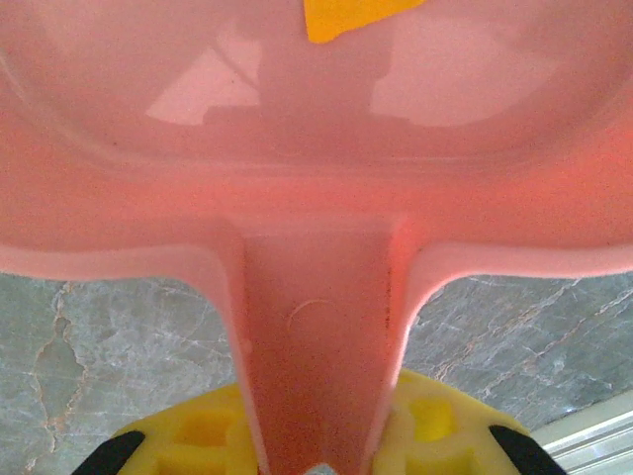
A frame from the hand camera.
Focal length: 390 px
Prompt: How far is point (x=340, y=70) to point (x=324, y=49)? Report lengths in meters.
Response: 0.005 m

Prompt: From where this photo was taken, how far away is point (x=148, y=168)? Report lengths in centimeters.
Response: 8.0 cm

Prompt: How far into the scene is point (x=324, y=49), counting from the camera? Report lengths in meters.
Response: 0.074 m

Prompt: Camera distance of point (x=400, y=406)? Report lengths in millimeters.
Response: 69 mm

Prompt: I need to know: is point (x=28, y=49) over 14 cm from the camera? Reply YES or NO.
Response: NO

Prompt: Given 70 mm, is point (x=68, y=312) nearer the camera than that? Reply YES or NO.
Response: NO

